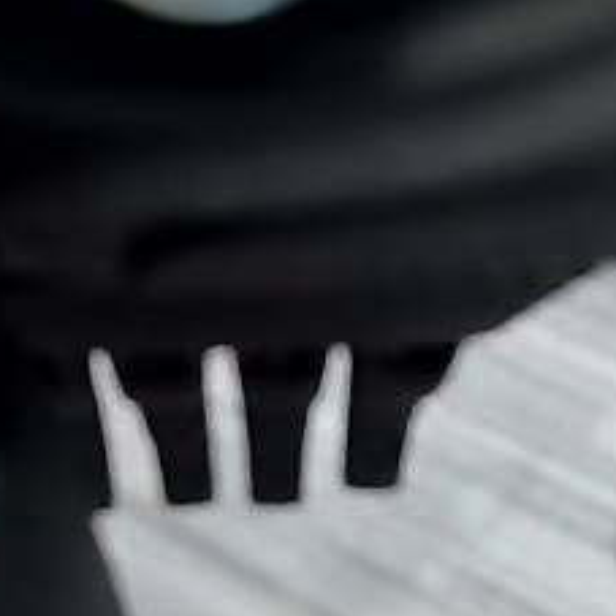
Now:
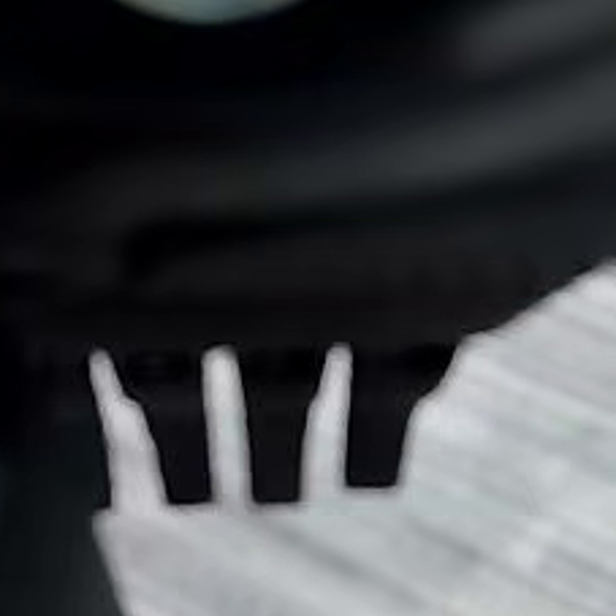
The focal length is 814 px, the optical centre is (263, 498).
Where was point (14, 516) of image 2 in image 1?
on the gripper
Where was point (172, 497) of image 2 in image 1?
on the gripper
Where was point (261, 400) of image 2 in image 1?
on the gripper
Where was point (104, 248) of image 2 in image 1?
on the gripper
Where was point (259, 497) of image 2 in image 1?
on the gripper
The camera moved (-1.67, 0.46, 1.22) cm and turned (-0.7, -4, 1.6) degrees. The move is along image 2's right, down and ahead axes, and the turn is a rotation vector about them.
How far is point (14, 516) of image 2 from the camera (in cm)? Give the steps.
Match in image 1: it moves with the camera, so can't triangulate
Depth by eye ≈ 6.7 cm
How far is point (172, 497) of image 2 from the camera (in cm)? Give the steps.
Match in image 1: it moves with the camera, so can't triangulate
Depth by eye ≈ 15.3 cm
